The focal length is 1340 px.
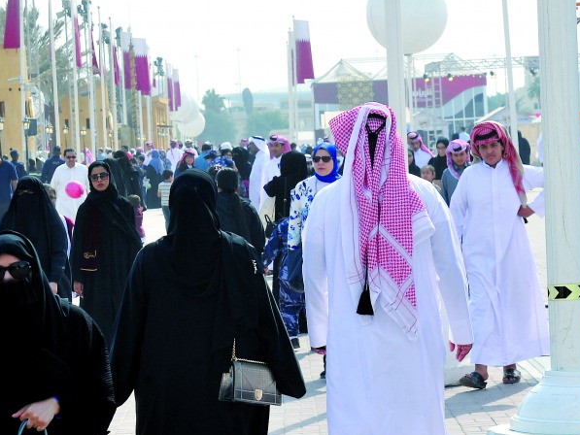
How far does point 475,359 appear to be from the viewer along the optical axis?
9643 millimetres

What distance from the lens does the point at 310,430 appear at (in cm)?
843

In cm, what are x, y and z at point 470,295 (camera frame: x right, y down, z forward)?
(133, 58, 992)

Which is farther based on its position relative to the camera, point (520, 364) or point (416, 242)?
point (520, 364)

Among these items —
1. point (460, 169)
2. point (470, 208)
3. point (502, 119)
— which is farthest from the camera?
point (502, 119)

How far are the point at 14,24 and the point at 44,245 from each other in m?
29.3

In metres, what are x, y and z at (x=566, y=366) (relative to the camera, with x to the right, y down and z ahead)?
(1.05, 0.56, 5.09)

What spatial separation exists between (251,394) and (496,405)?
404 centimetres

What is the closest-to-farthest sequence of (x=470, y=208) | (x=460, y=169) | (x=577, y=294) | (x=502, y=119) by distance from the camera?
(x=577, y=294) → (x=470, y=208) → (x=460, y=169) → (x=502, y=119)

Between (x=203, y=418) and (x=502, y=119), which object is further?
(x=502, y=119)

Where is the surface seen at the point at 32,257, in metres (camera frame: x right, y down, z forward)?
(-0.87, 0.14, 4.54)

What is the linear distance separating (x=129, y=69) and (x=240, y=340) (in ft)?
237

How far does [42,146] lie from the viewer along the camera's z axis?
62.2 meters

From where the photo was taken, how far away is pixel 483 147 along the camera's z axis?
9.47 meters

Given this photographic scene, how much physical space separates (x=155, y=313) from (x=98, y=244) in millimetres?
5315

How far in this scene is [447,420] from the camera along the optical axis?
27.4 feet

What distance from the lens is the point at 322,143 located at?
1083cm

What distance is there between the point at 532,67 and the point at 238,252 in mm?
56997

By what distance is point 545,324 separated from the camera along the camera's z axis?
9.65 m

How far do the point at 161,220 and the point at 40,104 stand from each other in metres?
29.3

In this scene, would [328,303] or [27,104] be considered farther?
[27,104]

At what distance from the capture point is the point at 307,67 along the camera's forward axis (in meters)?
39.0

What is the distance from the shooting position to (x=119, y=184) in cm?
2692
